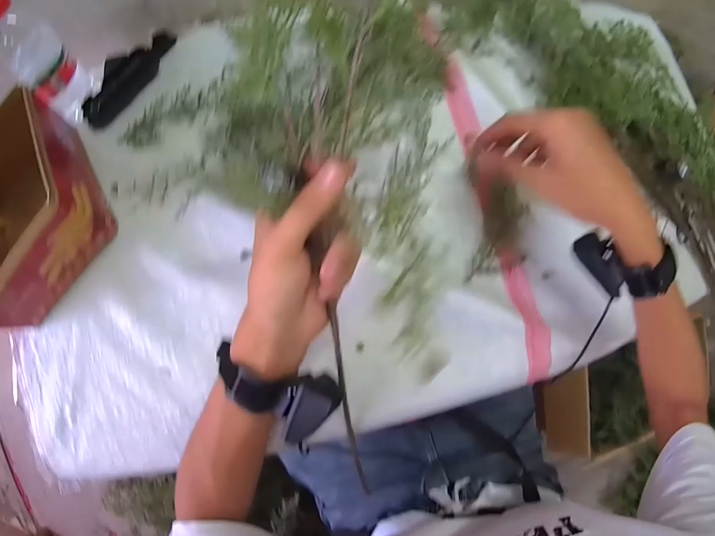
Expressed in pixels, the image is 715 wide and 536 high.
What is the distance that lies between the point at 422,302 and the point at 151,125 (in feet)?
1.137

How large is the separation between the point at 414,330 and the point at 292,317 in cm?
13.7

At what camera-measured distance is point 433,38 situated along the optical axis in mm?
377

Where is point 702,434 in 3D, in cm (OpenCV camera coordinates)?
(30.5, 15.5, 21.6)

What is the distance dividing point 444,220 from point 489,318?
10.7cm

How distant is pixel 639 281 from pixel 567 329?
0.132m

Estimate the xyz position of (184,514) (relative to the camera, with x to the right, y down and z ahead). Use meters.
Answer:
(-0.177, 0.231, 0.286)

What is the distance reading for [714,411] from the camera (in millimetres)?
942

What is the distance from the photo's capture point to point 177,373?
0.344 meters

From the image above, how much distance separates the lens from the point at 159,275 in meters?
0.352

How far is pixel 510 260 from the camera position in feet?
1.228

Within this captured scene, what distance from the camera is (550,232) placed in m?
0.327

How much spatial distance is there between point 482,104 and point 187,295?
0.369 meters

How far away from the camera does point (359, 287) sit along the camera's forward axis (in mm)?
356

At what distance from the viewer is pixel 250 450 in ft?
0.937

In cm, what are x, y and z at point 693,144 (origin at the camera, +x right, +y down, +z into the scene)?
(46.2, -18.2, 36.3)

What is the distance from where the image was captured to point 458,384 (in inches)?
14.04
